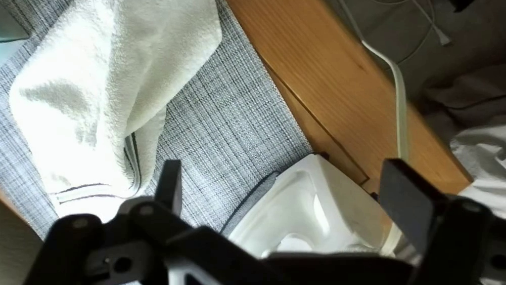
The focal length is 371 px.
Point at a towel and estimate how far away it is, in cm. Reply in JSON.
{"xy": [116, 71], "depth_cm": 33.2}
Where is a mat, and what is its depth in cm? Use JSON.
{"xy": [235, 107], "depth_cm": 39.9}
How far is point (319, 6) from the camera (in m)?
0.369
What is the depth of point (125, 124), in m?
0.346
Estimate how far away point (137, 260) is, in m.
0.114
